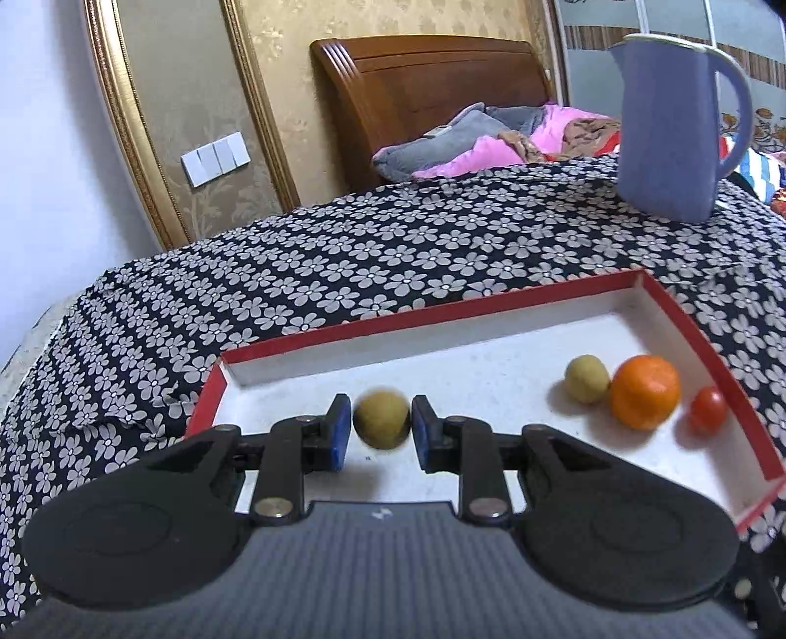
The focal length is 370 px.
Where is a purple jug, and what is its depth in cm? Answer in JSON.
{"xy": [669, 169], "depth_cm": 31.0}
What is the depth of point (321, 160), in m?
1.064
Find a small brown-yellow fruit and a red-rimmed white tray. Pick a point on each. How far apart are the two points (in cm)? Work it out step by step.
Small brown-yellow fruit: pixel (380, 418), depth ≈ 13.6 cm
Red-rimmed white tray: pixel (492, 358), depth ≈ 22.9 cm
Gap in the image plane ≈ 7.3 cm
Depth gap = 22.9 - 13.6 = 9.3 cm
Distance = sqrt(gap in the image plane^2 + depth gap^2) = sqrt(7.3^2 + 9.3^2) = 11.8 cm
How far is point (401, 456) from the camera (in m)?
0.192
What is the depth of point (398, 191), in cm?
51.5
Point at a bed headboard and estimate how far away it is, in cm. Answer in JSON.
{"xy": [391, 87], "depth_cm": 106.4}
